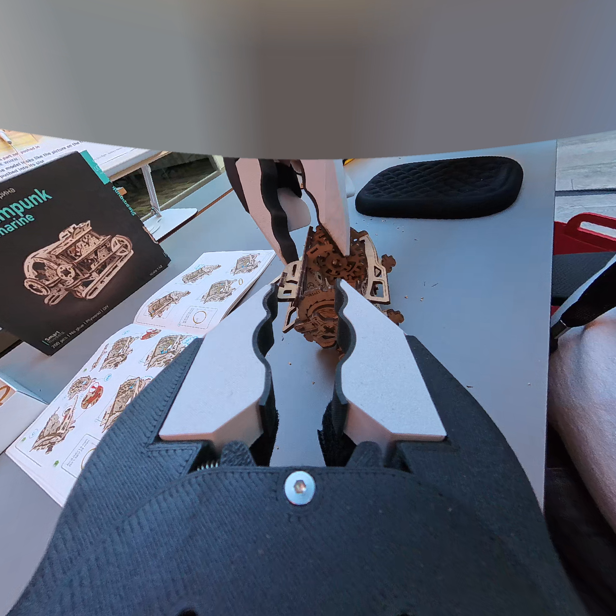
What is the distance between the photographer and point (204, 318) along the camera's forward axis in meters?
0.28

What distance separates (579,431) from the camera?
0.566 ft

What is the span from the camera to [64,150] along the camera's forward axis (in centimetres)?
40.0

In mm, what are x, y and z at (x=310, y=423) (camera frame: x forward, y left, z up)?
(173, -1, -78)

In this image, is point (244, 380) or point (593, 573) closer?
point (244, 380)

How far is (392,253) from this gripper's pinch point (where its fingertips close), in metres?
0.16

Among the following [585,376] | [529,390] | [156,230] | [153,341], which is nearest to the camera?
[529,390]

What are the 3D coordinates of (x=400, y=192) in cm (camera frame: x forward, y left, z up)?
(32.2, -11.5, 14.3)

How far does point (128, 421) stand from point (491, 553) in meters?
0.08

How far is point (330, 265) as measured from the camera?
7.33 inches

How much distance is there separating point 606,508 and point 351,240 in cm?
22.8

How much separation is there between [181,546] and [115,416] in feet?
0.76

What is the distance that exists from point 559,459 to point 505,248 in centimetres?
17.0

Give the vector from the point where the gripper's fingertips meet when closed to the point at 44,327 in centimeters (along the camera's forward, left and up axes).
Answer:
(16.4, 32.2, -3.8)

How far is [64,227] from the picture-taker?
30.8 cm

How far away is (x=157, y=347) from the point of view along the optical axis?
0.26 metres

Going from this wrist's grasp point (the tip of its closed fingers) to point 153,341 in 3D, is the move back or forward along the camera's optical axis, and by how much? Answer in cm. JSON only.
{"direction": "forward", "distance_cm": 11.9}

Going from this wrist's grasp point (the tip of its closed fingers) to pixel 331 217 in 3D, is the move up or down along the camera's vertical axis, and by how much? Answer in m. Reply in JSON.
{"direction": "up", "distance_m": 0.043}

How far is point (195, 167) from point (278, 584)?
606.8 centimetres

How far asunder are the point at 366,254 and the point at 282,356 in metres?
0.11

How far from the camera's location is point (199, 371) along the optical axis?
81 millimetres

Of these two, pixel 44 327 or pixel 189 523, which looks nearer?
pixel 189 523

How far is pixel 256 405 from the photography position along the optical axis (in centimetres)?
7.0

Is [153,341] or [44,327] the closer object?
[153,341]

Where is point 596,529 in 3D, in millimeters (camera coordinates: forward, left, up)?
(162, -182, -139)

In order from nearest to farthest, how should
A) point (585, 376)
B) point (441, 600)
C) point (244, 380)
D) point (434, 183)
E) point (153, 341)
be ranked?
point (441, 600) → point (244, 380) → point (585, 376) → point (153, 341) → point (434, 183)

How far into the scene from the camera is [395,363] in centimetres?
8.3
